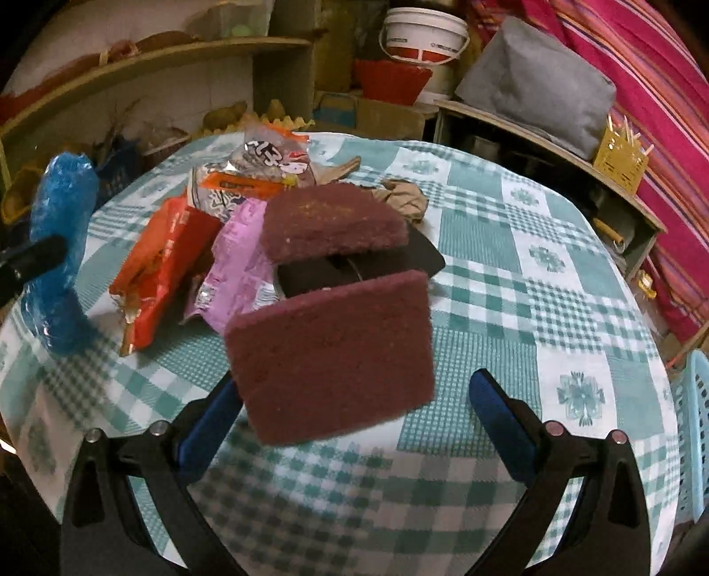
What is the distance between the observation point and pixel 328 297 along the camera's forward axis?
0.10m

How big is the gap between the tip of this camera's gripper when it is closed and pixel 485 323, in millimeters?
91

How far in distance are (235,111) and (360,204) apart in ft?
2.62

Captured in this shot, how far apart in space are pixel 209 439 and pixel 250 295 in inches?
3.51

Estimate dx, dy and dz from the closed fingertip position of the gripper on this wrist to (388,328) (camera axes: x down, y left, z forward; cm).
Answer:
(-2.2, -1.2, -2.4)

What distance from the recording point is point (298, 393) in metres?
0.10

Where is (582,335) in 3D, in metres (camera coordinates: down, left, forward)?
(0.036, -0.180, 0.158)

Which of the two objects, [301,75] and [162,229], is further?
[301,75]

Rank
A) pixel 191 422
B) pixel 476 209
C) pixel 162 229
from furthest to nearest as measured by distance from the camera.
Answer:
pixel 476 209 > pixel 162 229 > pixel 191 422

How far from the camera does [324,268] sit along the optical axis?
0.408 ft

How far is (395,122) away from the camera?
22.95 inches

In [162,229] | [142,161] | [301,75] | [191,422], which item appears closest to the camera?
[191,422]

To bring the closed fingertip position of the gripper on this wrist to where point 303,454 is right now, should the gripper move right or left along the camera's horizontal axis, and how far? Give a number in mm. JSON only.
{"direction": "left", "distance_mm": 24}

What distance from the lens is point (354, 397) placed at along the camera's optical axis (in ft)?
0.35

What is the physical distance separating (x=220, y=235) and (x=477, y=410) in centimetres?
16.1

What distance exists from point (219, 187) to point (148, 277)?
0.08 meters

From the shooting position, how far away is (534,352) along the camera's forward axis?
5.81 inches

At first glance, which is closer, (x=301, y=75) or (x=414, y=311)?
(x=414, y=311)

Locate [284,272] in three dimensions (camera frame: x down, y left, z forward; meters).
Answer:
(-0.009, 0.037, 0.136)

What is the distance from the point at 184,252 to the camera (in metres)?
0.12

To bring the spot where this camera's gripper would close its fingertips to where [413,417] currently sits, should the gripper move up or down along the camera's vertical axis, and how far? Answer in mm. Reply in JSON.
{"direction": "down", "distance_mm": 24}

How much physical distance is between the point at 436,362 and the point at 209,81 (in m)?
0.92

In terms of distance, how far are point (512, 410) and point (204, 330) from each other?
0.16 metres

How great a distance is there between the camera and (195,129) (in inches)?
24.09

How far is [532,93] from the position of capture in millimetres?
488

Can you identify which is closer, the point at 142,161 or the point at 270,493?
the point at 270,493

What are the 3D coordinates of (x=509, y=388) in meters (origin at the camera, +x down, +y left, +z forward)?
(0.055, -0.087, 0.130)
